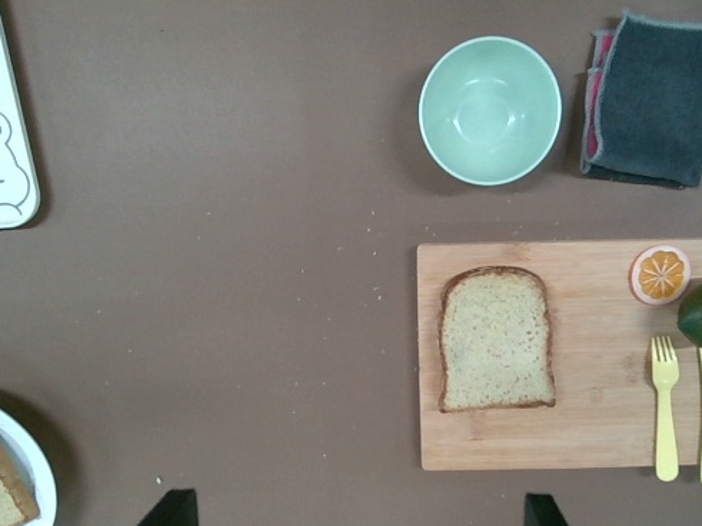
the bread seen at (495, 320) how wide
Reply in plain English. Answer: Close to 11.0 centimeters.
How far is the bread seen at (495, 320) away from the cutting board seen at (601, 423)? Reply in plain English. Answer: approx 15.7 centimeters
Can you tell how far the cutting board seen at (601, 423) is from the camera? Reply in plain English. Answer: Somewhere near 56.7 centimeters.
